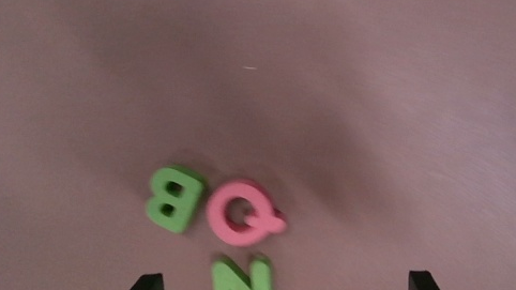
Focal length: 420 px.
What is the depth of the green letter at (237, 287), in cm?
22.1
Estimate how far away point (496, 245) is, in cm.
20.7
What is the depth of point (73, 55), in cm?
21.0
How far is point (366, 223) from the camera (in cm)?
21.0
